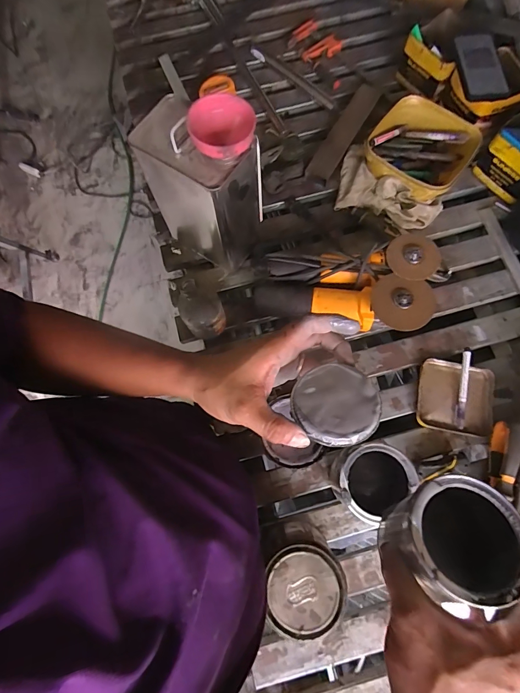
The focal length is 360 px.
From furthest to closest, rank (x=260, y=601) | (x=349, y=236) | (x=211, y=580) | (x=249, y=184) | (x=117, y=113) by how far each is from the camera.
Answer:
(x=117, y=113), (x=349, y=236), (x=249, y=184), (x=260, y=601), (x=211, y=580)

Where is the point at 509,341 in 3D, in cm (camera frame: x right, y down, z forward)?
(44.3, -0.8, 64.6)

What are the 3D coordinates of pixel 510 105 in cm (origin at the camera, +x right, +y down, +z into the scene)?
(45.5, -43.8, 66.2)

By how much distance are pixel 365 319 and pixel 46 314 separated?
1.475 feet

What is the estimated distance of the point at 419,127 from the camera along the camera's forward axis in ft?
2.278

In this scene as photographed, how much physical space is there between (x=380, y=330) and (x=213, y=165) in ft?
1.251

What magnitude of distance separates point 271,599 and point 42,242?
1.852m

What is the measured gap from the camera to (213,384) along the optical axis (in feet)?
1.154

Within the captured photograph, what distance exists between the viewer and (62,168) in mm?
1793

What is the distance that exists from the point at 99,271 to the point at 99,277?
0.093ft

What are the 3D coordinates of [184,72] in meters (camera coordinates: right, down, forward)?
(-0.171, -0.625, 0.830)

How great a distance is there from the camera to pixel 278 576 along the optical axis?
432mm

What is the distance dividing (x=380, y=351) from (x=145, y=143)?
48.8cm

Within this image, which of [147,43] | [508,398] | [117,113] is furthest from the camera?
[117,113]

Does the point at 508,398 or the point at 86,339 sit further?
the point at 508,398

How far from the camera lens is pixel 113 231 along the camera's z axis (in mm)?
1766

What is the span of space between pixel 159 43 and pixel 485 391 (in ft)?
3.346

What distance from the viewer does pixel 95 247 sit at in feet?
5.690

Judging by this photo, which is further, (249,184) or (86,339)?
(249,184)

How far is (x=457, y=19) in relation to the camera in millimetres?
718

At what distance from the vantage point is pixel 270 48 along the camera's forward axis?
83.0cm

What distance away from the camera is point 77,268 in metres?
1.668

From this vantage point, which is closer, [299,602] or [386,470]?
[299,602]
